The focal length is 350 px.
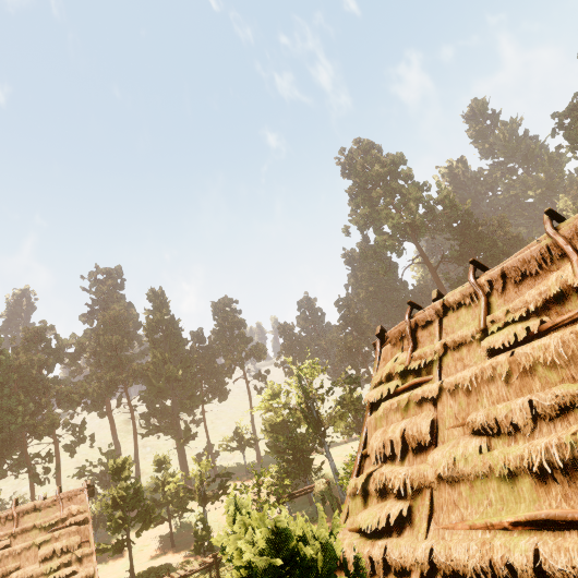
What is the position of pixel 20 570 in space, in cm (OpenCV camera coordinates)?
(-1184, 1232, 1578)

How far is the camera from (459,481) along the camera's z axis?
5.32 m

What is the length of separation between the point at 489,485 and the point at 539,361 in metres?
1.88

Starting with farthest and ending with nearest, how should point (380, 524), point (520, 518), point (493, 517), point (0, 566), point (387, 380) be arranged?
point (0, 566) → point (387, 380) → point (380, 524) → point (493, 517) → point (520, 518)

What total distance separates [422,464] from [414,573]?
1538mm

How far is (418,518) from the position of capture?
220 inches

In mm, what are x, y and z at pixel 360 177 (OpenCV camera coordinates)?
(13689, -21770, 66582)

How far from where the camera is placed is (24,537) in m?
17.3

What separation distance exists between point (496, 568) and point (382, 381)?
4700 millimetres

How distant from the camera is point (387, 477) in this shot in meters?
6.41

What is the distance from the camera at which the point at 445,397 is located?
6565 millimetres

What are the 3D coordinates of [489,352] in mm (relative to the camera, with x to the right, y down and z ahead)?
(3535, 1106, 6377)

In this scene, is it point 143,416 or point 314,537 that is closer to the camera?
point 314,537

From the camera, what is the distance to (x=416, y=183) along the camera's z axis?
5909cm

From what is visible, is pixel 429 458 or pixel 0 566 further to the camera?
pixel 0 566

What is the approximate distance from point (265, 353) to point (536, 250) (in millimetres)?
61923

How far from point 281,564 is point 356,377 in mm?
33140

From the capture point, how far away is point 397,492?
245 inches

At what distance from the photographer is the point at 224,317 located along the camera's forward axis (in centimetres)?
6668

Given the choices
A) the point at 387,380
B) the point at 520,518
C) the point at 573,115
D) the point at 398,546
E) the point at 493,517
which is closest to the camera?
the point at 520,518

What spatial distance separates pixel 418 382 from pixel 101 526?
151ft

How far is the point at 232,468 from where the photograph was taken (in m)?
60.8

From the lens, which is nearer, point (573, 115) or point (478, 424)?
point (478, 424)
